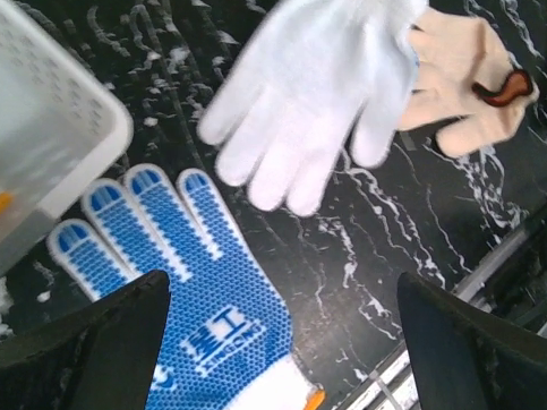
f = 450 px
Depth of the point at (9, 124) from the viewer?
Somewhere near 0.285m.

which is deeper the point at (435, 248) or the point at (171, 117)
The point at (435, 248), by depth.

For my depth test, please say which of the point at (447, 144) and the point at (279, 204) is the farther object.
Looks like the point at (447, 144).

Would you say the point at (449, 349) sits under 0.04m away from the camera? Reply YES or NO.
NO

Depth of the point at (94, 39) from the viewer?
The camera is 0.314m from the point at (94, 39).

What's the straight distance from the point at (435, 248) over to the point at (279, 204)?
Best guess: 0.152m.

